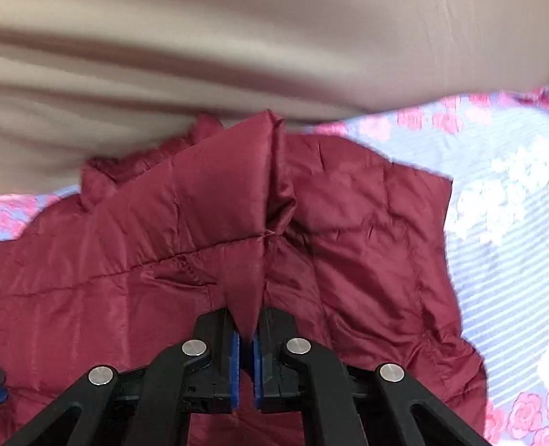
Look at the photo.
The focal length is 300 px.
Operator: In the actual world, the point at x=383, y=49 is how far from the dark red quilted puffer jacket @ x=364, y=238? (Unit: cm) Round it. Say it as you would aloud.
Robot: Nineteen centimetres.
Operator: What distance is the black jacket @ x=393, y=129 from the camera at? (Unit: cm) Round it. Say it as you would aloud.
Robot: No black jacket visible.
Operator: Give the pixel coordinates of the beige curtain.
Robot: x=243, y=10
